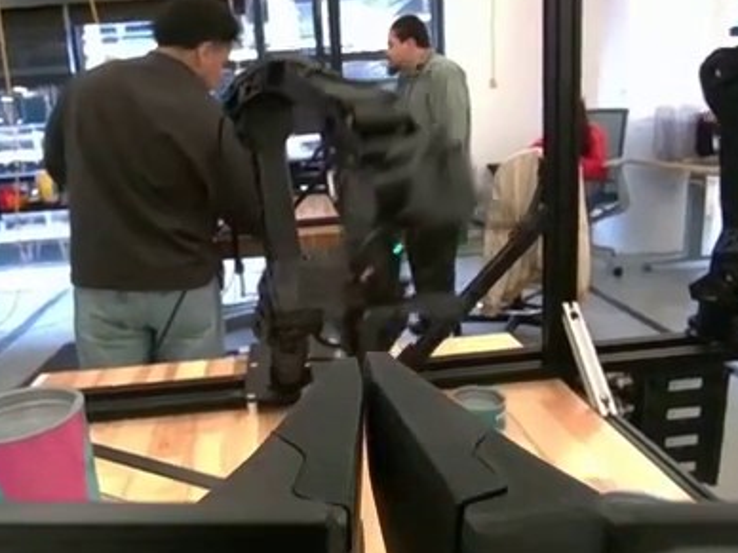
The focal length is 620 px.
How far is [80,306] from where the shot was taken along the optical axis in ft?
4.151

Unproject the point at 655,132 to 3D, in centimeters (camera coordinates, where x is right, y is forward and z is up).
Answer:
(196.3, 448.0, 100.1)

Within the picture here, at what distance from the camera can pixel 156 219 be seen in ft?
3.977

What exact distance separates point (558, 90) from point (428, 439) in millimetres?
757

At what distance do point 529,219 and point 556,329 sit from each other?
15.3 centimetres

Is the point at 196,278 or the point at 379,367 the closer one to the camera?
the point at 379,367

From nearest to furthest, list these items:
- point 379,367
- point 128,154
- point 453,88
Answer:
point 379,367 < point 128,154 < point 453,88

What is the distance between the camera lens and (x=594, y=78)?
4472 millimetres

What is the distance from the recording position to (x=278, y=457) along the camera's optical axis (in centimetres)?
6.7

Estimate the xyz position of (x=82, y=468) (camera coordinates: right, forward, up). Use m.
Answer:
(-0.143, 0.294, -0.096)

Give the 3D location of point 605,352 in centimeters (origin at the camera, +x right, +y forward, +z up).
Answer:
(32.4, 89.0, -10.5)

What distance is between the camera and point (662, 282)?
413.8 centimetres

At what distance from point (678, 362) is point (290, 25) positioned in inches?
158.09

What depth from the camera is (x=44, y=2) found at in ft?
13.373

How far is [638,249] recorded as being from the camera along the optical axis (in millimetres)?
4536

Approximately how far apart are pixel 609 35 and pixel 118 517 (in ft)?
16.304

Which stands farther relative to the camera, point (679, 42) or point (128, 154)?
point (679, 42)

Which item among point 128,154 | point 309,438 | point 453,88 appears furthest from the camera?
point 453,88

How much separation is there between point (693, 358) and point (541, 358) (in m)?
0.200

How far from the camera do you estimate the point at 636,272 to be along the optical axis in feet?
14.273

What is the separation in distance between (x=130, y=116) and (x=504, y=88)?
4.147m

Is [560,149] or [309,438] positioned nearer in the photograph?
[309,438]

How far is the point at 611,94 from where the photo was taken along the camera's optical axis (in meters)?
4.472
